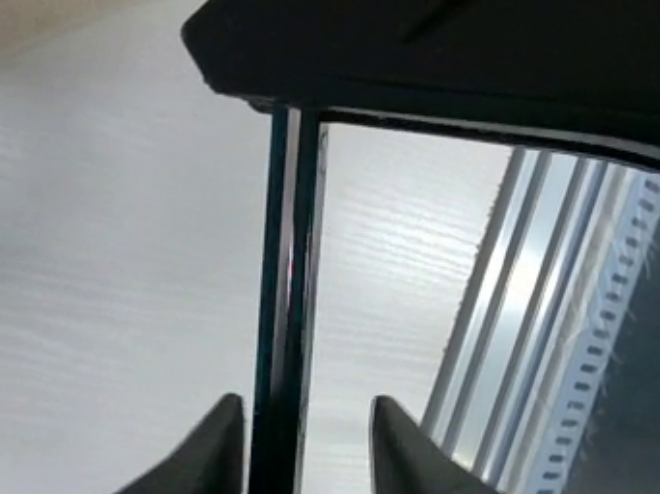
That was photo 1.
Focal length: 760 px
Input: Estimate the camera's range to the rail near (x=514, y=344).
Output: 15.5 inches.
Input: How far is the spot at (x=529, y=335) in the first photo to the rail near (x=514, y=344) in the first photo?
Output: 0.5 inches.
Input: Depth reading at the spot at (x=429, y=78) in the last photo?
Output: 4.3 inches.
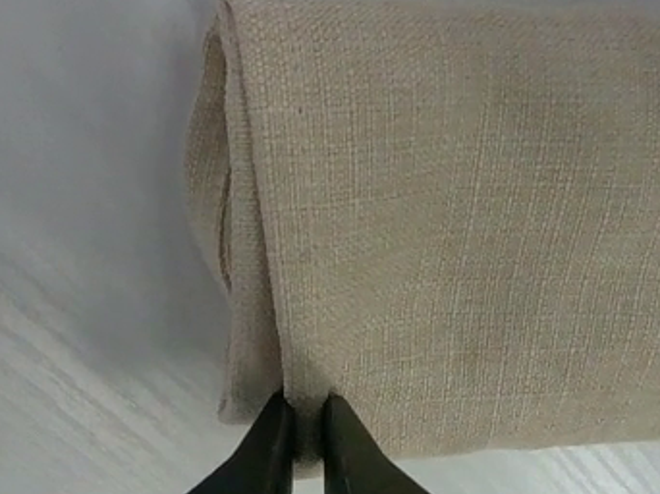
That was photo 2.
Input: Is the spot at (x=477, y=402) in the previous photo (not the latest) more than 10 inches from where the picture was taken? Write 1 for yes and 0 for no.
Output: 1
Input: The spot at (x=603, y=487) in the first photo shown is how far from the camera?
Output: 18.9 inches.
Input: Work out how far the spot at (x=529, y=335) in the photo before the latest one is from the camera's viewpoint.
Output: 15.7 inches.
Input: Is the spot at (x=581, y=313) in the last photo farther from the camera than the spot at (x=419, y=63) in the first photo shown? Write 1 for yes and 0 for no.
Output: 1
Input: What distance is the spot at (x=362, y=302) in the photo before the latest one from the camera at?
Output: 12.8 inches.
